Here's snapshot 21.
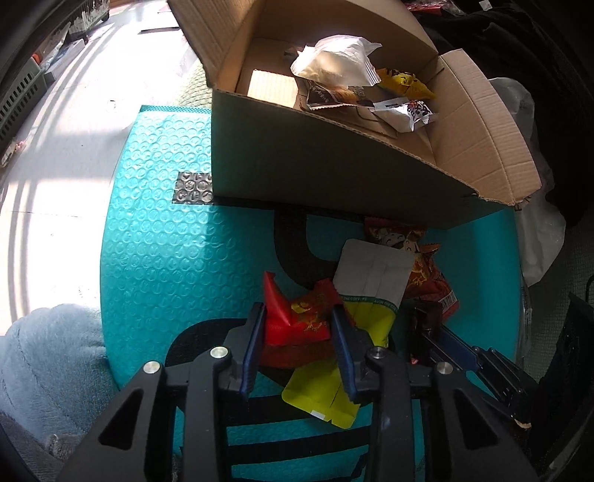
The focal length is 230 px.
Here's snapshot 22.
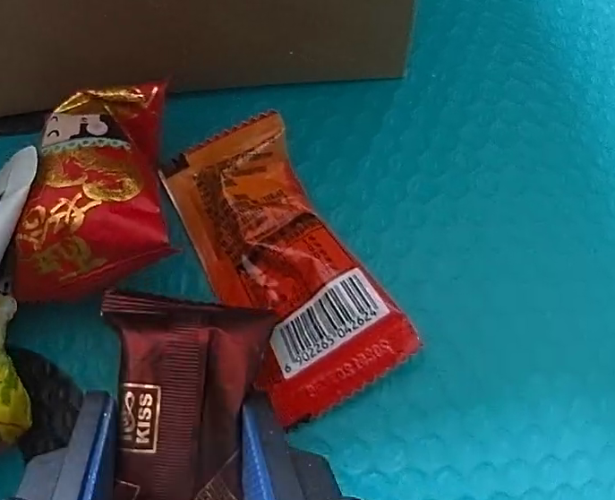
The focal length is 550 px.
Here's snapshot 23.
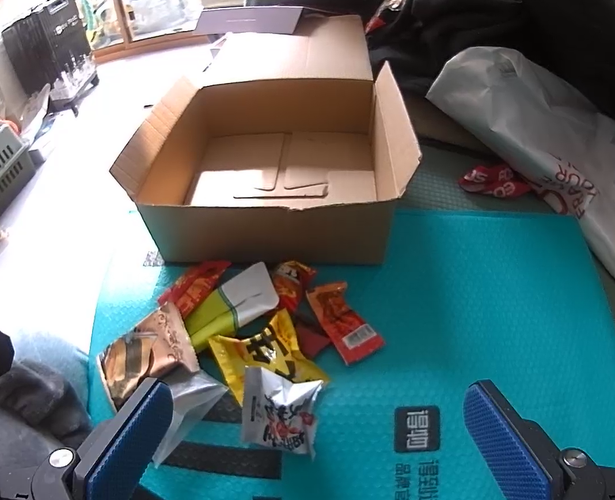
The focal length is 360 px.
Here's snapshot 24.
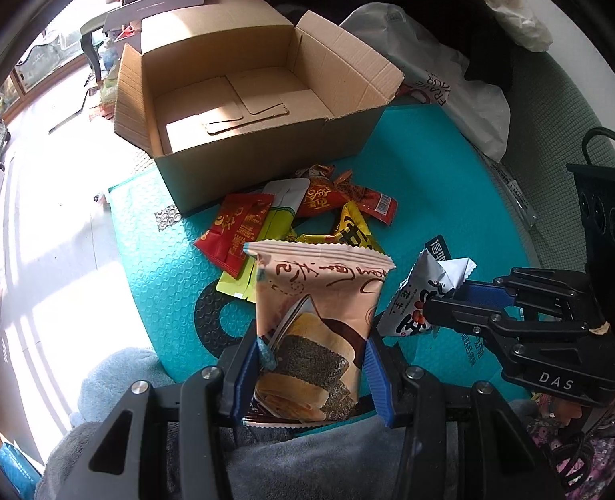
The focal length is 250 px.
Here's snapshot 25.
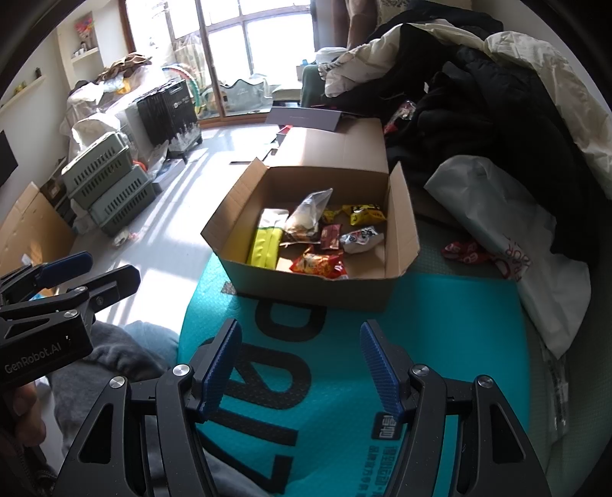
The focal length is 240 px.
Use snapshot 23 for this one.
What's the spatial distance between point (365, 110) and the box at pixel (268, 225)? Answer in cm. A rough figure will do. 25
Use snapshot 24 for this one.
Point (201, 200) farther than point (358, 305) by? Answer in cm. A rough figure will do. 12
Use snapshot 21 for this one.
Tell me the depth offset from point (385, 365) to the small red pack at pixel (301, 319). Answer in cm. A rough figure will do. 4
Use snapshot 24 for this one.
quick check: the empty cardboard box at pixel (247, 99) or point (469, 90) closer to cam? empty cardboard box at pixel (247, 99)
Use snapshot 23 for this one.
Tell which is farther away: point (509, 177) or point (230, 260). point (509, 177)
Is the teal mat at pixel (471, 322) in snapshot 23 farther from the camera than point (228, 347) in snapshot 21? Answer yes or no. yes
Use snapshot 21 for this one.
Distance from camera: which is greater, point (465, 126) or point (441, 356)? point (465, 126)
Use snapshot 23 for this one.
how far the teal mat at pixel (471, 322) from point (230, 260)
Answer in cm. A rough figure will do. 24
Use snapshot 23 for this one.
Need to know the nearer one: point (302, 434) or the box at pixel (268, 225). point (302, 434)
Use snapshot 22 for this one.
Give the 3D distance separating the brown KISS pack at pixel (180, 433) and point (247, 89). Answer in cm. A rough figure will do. 10
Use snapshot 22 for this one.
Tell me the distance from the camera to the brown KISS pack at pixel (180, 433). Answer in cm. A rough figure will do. 11
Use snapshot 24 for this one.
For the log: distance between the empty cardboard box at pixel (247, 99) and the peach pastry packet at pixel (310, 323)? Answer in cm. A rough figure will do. 31
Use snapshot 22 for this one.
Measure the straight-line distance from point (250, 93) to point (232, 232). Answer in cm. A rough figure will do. 5
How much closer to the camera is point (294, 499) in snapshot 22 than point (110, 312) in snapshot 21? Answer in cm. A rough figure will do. 2
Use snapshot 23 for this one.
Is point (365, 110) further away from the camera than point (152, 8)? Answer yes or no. no
